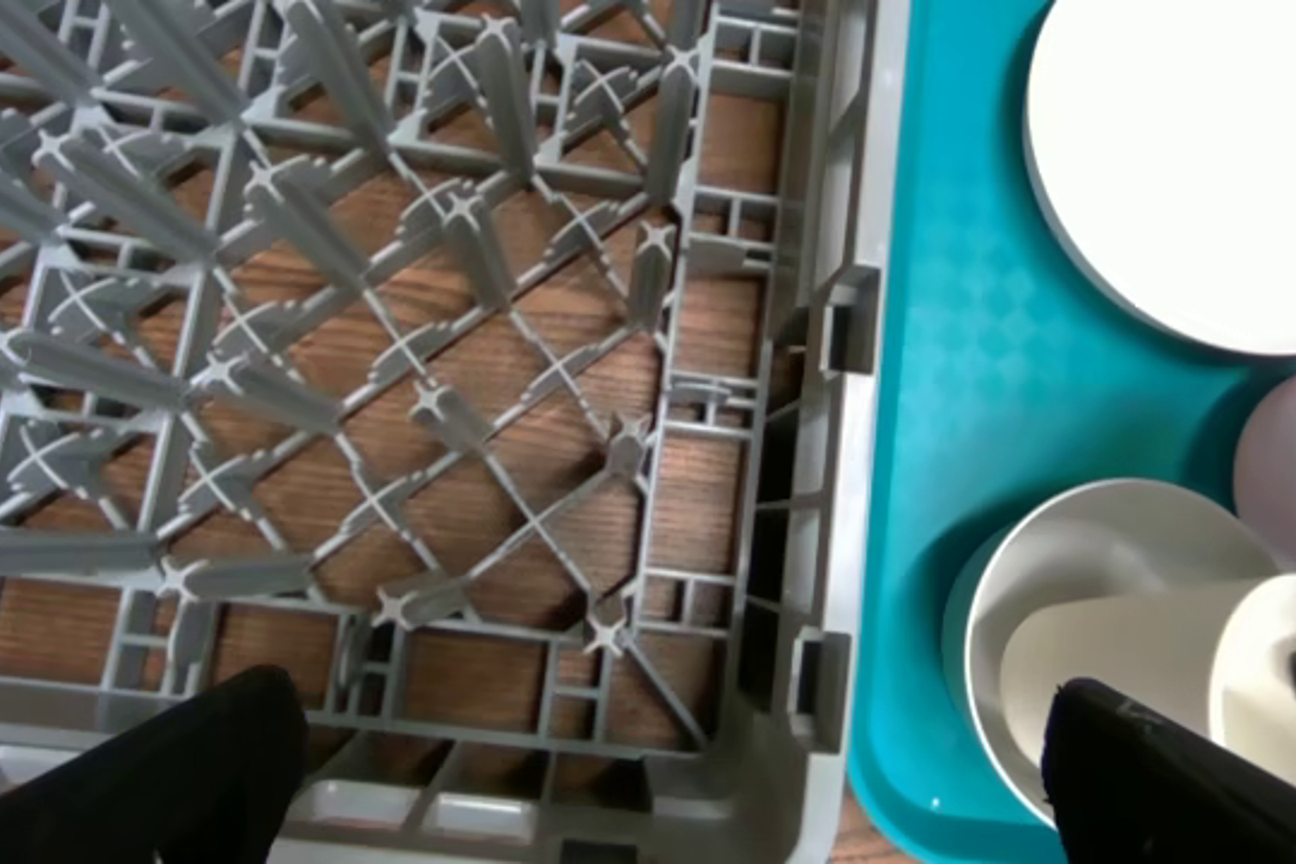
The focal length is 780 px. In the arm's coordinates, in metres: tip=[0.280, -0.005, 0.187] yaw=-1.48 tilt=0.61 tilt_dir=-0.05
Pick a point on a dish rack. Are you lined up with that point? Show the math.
Dish rack: at (63, 380)
Spot straight below the gripper: (621, 606)
Offset right in the image ≈ -0.155 m
Offset up in the image ≈ 0.062 m
Image right, in the arm's axes = (cos(yaw), sin(yaw)) = (cos(-1.48), sin(-1.48)) = (0.091, -0.996)
Image up, in the arm's axes = (-sin(yaw), cos(yaw)) = (0.996, 0.091)
Move = offset right · image right + offset up · image up = -0.155 · (0.091, -0.996) + 0.062 · (0.996, 0.091) = (0.048, 0.160) m
Goal = tip + move = (0.280, -0.005) + (0.048, 0.160) = (0.328, 0.155) m
Length of the move = √(0.048² + 0.160²) = 0.167 m
Lined up (within 0.02 m)? 0.167 ≥ 0.02, so no
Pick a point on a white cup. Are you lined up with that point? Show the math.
White cup: at (1189, 649)
Spot straight below the gripper: (621, 606)
Offset right in the image ≈ 0.151 m
Offset up in the image ≈ -0.006 m
Image right, in the arm's axes = (cos(yaw), sin(yaw)) = (cos(-1.48), sin(-1.48)) = (0.091, -0.996)
Image up, in the arm's axes = (-sin(yaw), cos(yaw)) = (0.996, 0.091)
Move = offset right · image right + offset up · image up = 0.151 · (0.091, -0.996) + (-0.006) · (0.996, 0.091) = (0.008, -0.151) m
Goal = tip + move = (0.280, -0.005) + (0.008, -0.151) = (0.288, -0.156) m
Length of the move = √(0.008² + (-0.151)²) = 0.151 m
Lined up (within 0.02 m)? 0.151 ≥ 0.02, so no
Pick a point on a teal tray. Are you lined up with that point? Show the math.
Teal tray: at (1045, 397)
Spot straight below the gripper: (621, 606)
Offset right in the image ≈ 0.167 m
Offset up in the image ≈ 0.082 m
Image right, in the arm's axes = (cos(yaw), sin(yaw)) = (cos(-1.48), sin(-1.48)) = (0.091, -0.996)
Image up, in the arm's axes = (-sin(yaw), cos(yaw)) = (0.996, 0.091)
Move = offset right · image right + offset up · image up = 0.167 · (0.091, -0.996) + 0.082 · (0.996, 0.091) = (0.097, -0.159) m
Goal = tip + move = (0.280, -0.005) + (0.097, -0.159) = (0.377, -0.164) m
Length of the move = √(0.097² + (-0.159)²) = 0.186 m
Lined up (within 0.02 m)? 0.186 ≥ 0.02, so no
